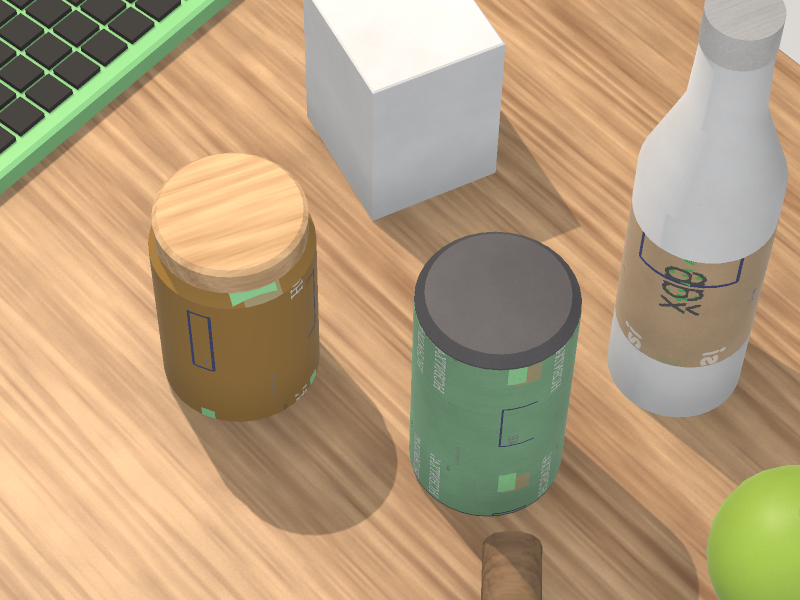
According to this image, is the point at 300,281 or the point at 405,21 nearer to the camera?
the point at 300,281

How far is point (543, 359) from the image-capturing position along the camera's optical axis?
0.864m

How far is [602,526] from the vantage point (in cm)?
95.7

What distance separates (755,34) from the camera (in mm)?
811

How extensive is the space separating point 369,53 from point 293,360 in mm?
141

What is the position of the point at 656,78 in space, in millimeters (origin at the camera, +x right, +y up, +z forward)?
(126, 109, 1103)

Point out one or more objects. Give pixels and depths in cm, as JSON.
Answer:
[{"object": "box", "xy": [404, 95], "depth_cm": 98.6}, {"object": "jar", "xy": [235, 286], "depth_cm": 90.0}]

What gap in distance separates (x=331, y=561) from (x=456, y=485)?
0.204 ft

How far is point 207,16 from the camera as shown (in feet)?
3.661

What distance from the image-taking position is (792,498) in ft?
2.916

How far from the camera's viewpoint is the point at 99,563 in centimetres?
94.4

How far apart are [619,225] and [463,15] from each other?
128mm

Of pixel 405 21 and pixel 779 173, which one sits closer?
pixel 779 173

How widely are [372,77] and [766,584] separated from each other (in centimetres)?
27.9

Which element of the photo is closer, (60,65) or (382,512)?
(382,512)

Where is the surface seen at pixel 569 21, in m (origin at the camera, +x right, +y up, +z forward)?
(0.085, 0.140, 1.124)

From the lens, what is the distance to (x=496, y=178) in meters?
1.065

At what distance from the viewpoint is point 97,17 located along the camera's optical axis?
109.9 centimetres
